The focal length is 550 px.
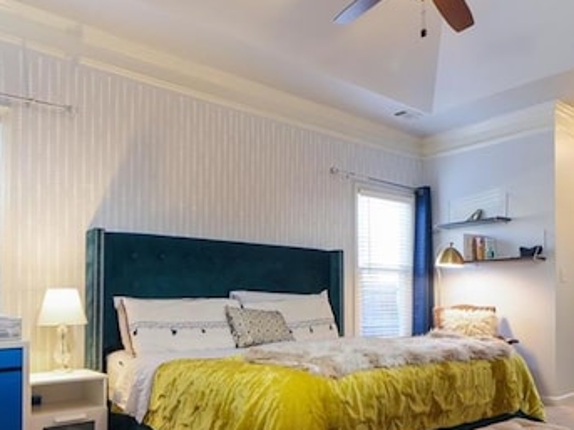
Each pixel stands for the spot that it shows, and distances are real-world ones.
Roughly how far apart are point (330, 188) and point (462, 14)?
265 centimetres

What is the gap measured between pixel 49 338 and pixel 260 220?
6.28 ft

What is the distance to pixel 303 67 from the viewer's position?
14.8ft

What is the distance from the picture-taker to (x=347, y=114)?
18.3 ft

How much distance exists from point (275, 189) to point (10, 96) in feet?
7.11

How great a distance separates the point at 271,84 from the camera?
492 centimetres

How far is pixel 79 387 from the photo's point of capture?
3.77 m

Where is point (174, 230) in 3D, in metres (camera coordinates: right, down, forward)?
(-0.87, 0.12, 4.51)

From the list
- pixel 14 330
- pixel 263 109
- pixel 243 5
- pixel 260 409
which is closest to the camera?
pixel 260 409

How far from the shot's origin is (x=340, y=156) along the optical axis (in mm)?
5609

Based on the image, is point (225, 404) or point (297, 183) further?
point (297, 183)

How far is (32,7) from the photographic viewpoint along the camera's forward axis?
3.83 m

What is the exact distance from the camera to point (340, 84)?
477 cm

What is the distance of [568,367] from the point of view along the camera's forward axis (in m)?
4.95

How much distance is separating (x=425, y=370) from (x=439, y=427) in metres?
0.32

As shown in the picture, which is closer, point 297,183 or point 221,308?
point 221,308

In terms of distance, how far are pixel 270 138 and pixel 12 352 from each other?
9.06 ft

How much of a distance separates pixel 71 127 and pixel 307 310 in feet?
7.39

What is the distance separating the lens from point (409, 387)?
2734 millimetres

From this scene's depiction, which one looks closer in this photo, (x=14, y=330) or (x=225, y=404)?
(x=225, y=404)

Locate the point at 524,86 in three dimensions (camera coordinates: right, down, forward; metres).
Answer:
(2.08, -1.13, 4.59)

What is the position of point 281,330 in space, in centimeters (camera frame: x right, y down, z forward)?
(-2, 89, 421)

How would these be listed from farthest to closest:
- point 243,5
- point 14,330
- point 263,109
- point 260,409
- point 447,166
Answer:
1. point 447,166
2. point 263,109
3. point 243,5
4. point 14,330
5. point 260,409
